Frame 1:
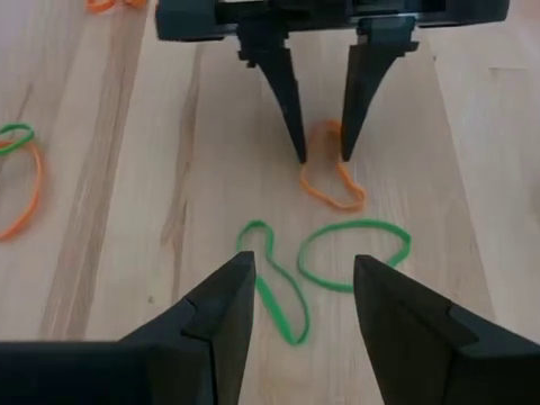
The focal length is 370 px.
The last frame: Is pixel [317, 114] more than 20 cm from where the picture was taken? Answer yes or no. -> yes
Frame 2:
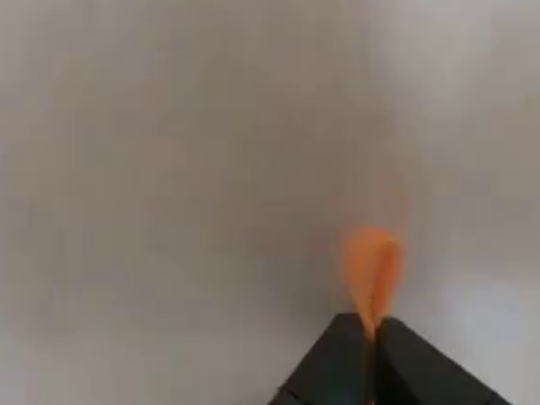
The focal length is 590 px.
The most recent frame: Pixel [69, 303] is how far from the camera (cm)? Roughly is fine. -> 11 cm
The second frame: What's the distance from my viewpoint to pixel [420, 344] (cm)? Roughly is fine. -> 9 cm
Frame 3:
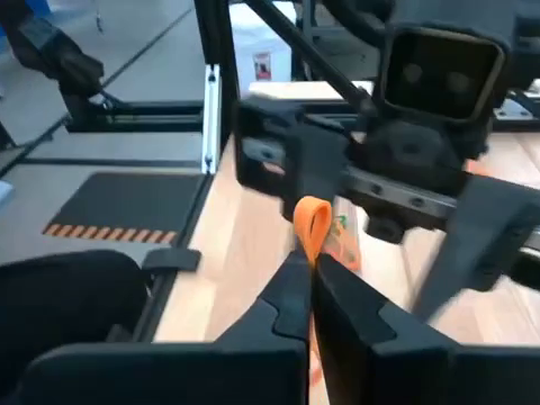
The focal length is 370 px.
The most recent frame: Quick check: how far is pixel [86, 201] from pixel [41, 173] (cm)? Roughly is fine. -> 44 cm
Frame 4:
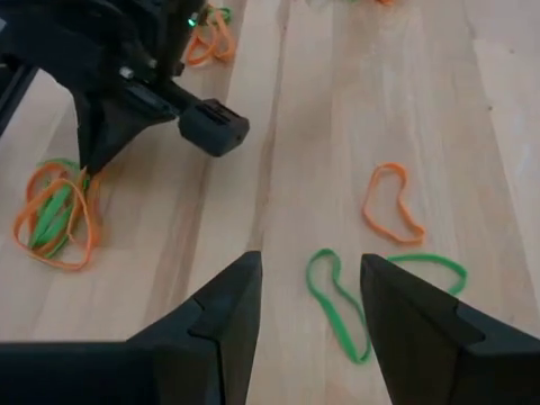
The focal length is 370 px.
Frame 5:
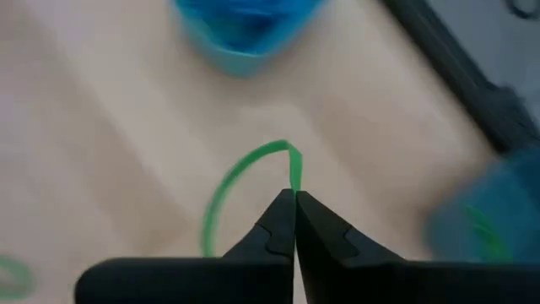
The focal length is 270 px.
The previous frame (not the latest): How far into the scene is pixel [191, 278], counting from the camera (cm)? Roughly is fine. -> 25 cm
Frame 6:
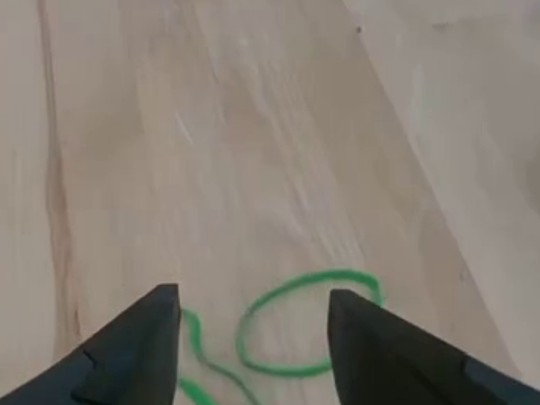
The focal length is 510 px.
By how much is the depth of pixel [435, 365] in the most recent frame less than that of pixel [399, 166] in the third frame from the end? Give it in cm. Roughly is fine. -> 22 cm
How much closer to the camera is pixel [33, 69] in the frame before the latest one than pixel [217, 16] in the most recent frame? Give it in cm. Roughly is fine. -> 9 cm
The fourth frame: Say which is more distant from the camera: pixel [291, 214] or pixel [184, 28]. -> pixel [291, 214]
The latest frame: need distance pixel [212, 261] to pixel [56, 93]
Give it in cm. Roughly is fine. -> 14 cm
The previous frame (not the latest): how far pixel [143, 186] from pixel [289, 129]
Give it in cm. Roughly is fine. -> 14 cm
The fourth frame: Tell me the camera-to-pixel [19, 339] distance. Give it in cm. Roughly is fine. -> 23 cm
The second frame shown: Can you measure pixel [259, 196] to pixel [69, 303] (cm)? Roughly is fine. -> 4 cm
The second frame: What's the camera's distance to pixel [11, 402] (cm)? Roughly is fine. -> 11 cm
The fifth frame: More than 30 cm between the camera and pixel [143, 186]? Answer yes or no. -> no
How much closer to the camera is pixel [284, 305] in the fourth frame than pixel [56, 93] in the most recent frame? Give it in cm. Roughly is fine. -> 5 cm
